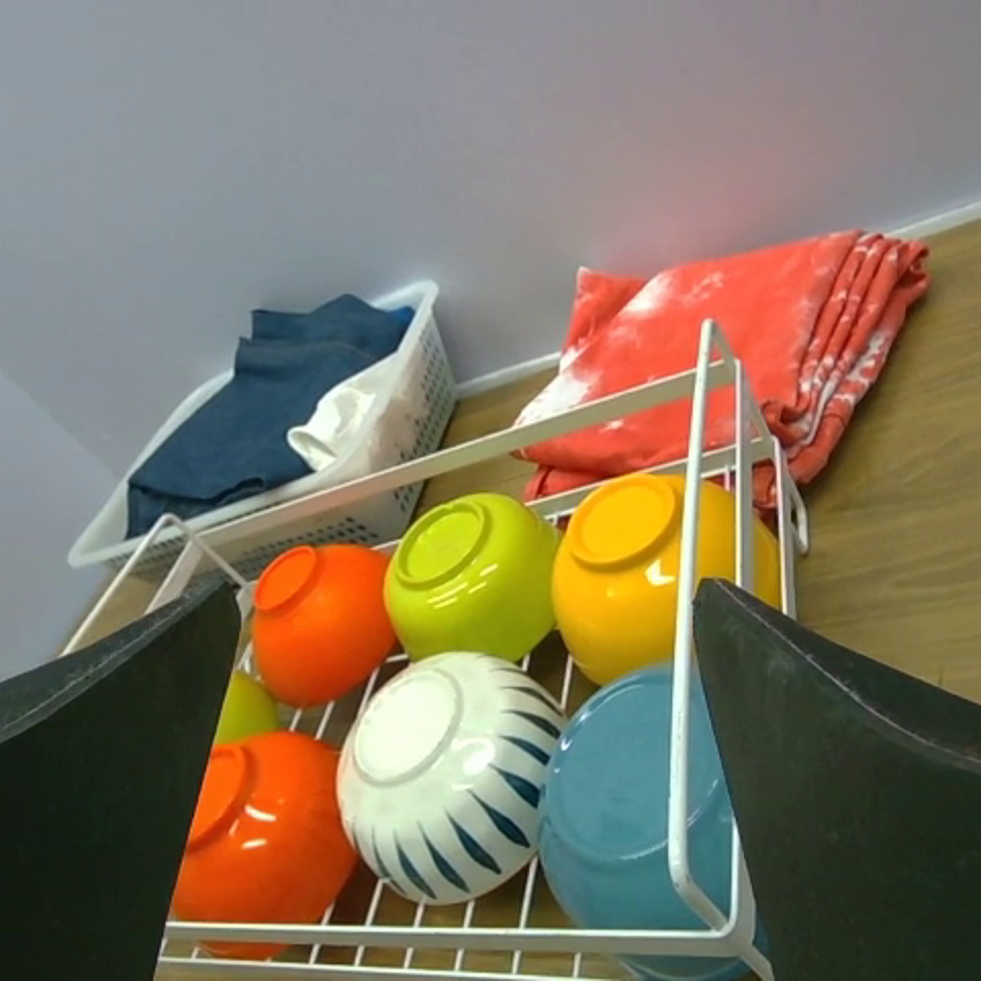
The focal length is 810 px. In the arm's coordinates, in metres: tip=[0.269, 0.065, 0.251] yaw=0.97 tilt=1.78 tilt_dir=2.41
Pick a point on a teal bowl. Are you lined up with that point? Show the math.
Teal bowl: pixel (630, 808)
Spot straight below the gripper: (685, 861)
Gap right in the image ~ -0.026 m
Gap up in the image ~ 0.043 m
Image right, in the arm's axes = (cos(yaw), sin(yaw)) = (cos(0.97), sin(0.97)) = (0.565, 0.825)
Image up, in the arm's axes = (-sin(yaw), cos(yaw)) = (-0.825, 0.565)
Move = gap right * image right + gap up * image up = -0.026 * (0.565, 0.825) + 0.043 * (-0.825, 0.565) = (-0.050, 0.003) m
Goal = tip + move = (0.269, 0.065) + (-0.050, 0.003) = (0.219, 0.068) m
Distance to move = sqrt((-0.050)**2 + 0.003**2) = 0.050 m
Lined up (within 0.02 m)? 0.050 >= 0.02, so no
